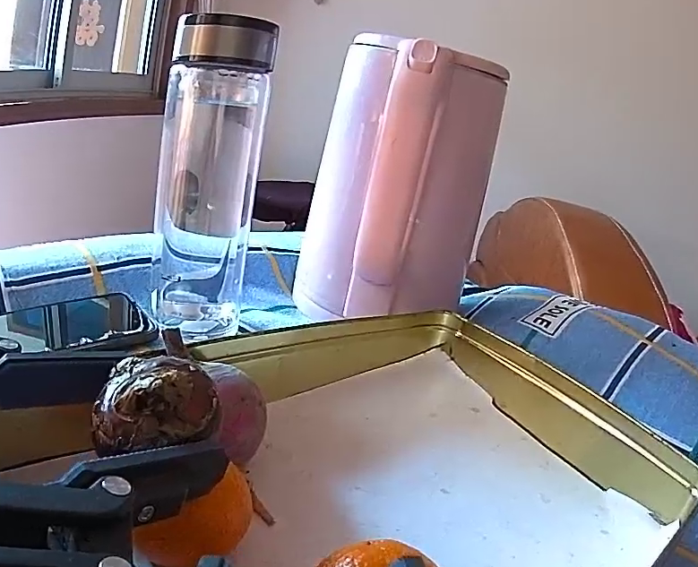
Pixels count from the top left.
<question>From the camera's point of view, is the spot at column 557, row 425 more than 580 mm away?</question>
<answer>No</answer>
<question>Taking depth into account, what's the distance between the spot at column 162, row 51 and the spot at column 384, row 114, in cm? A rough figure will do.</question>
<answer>Just about 201 cm.</answer>
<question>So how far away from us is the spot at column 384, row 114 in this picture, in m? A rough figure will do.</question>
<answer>Somewhere near 0.32 m.</answer>
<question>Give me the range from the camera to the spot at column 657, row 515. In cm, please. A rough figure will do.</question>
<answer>24 cm.</answer>
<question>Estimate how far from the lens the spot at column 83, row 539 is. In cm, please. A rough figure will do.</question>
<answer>10 cm, roughly.</answer>
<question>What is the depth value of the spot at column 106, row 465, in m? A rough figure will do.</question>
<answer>It's roughly 0.12 m from the lens.</answer>
